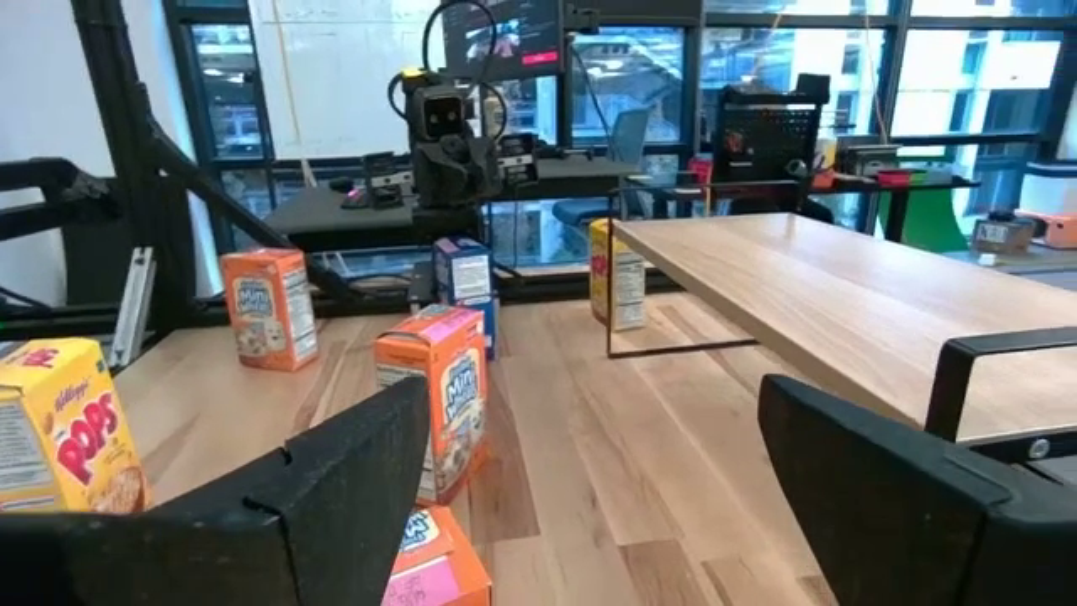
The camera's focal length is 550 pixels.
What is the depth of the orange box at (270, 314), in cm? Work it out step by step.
Physical size ≈ 12.6 cm
Edge pixels: (260, 249), (280, 369)
Apparent size = sqrt((280 - 260)^2 + (369 - 249)^2) = 122 px
Distance = focal length * physical size / apparent size = 550 * 12.6 / 122 = 56.8 cm
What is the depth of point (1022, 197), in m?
4.056
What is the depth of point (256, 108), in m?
3.171
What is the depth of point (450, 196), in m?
0.525
